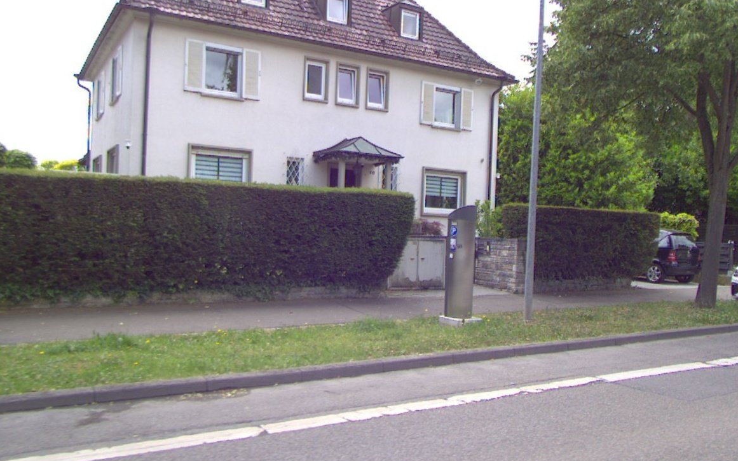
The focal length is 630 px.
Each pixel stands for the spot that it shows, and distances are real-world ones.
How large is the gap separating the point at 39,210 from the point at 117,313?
1.84 meters

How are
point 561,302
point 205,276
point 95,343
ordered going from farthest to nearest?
1. point 561,302
2. point 205,276
3. point 95,343

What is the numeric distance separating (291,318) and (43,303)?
3807 mm

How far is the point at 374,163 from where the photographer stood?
20.5 meters

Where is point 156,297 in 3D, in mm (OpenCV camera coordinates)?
(-3543, 1074, 10328)

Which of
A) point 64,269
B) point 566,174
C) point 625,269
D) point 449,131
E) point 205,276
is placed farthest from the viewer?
point 566,174

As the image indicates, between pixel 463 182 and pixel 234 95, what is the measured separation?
867 cm

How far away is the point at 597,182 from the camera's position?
23.5m

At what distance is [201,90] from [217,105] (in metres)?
0.60

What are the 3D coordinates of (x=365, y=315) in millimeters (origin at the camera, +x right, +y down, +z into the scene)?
(-61, 1219, 9385)

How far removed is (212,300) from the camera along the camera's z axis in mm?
10744

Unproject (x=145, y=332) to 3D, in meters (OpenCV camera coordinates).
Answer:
(-2.89, 1.26, 7.97)

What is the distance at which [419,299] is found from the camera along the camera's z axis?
1207cm

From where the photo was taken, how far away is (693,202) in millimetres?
27301

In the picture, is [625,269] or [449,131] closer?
[625,269]

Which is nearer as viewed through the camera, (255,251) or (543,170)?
(255,251)

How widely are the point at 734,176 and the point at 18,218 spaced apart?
25.9 m

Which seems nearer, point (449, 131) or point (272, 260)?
point (272, 260)

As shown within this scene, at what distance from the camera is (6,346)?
6994mm

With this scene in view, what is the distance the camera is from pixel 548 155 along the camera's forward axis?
988 inches

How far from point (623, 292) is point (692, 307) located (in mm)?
2466

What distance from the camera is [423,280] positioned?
13.9 m

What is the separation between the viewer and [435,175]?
2206 centimetres
